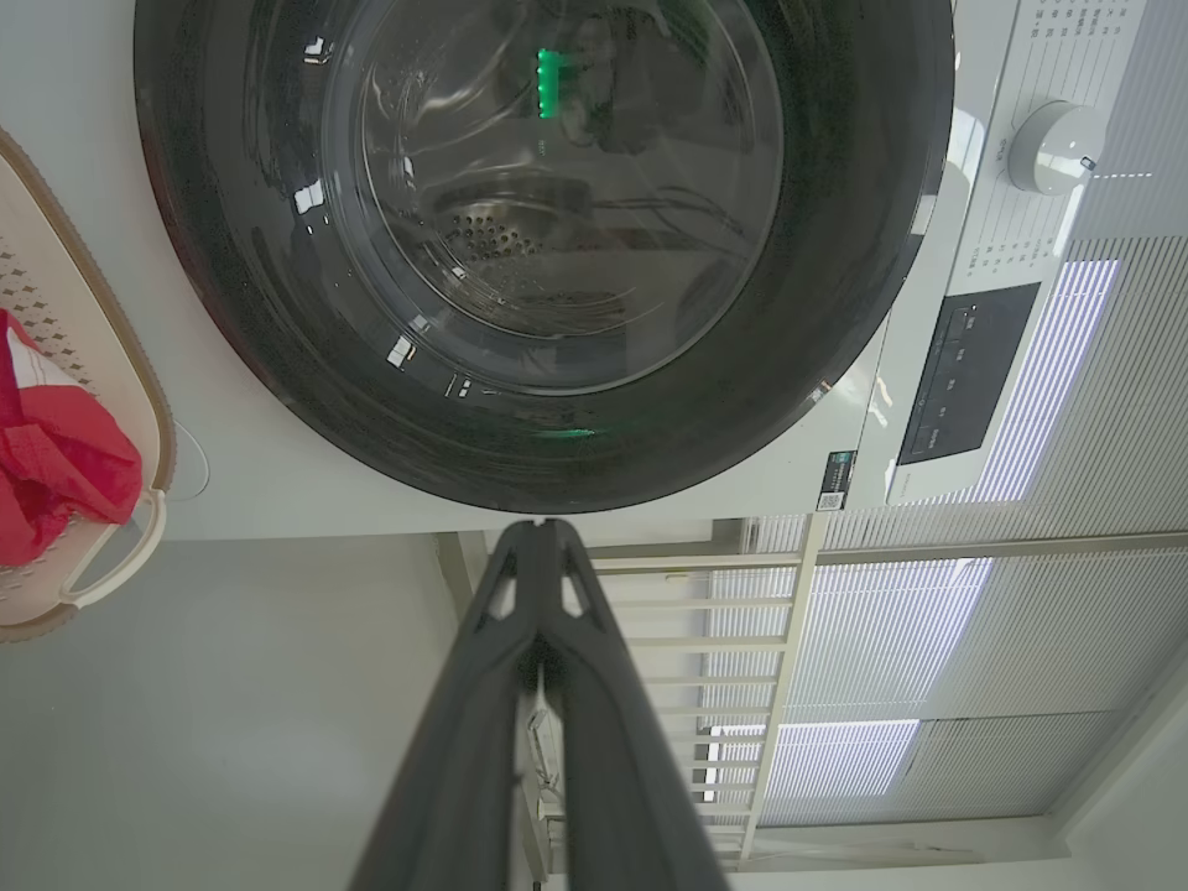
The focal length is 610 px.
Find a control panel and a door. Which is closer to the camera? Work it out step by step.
Control panel: at (965, 370), depth ≈ 49.0 cm
Door: at (260, 311), depth ≈ 41.6 cm
Depths: 41.6 < 49.0
Closer: door
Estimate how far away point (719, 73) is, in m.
0.373
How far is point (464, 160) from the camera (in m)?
0.432
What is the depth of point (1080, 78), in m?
0.369
